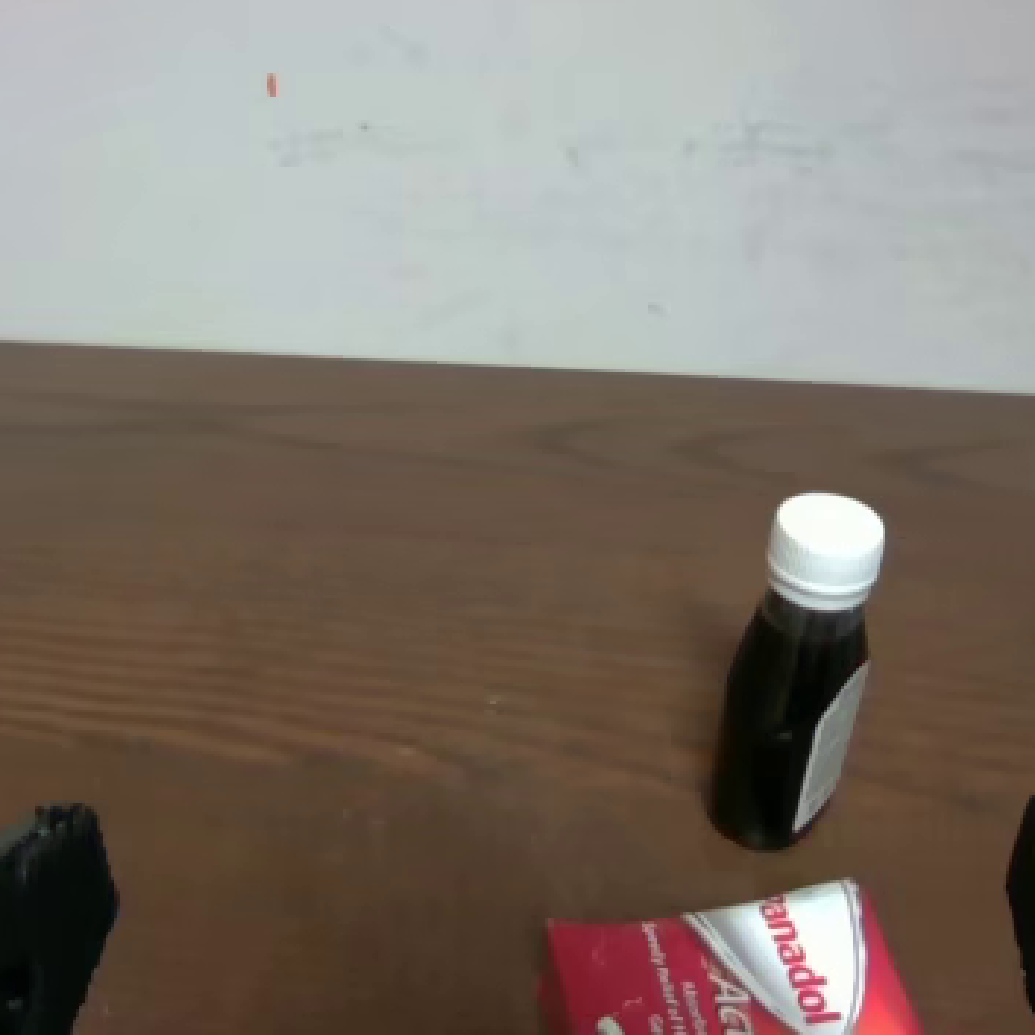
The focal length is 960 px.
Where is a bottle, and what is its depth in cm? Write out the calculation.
Position in the image: (801, 664)
Edges: (737, 655), (864, 690)
Size in the image = sqrt((864 - 737)**2 + (690 - 655)**2) = 132 px
Physical size ~ 3.8 cm
Depth = focal length * physical size / size in the image = 960 * 3.8 / 132 = 27.6 cm
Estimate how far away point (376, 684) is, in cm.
36.4
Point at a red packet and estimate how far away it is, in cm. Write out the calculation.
Position in the image: (760, 966)
Edges: (552, 957), (886, 957)
Size in the image = 886 - 552 = 334 px
Physical size ~ 8.2 cm
Depth = focal length * physical size / size in the image = 960 * 8.2 / 334 = 23.6 cm
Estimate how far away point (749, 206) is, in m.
0.539
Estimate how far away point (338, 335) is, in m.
0.612
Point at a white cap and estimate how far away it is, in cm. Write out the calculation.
Position in the image: (828, 532)
Edges: (826, 494), (826, 608)
Size in the image = 608 - 494 = 114 px
Physical size ~ 3.2 cm
Depth = focal length * physical size / size in the image = 960 * 3.2 / 114 = 26.9 cm
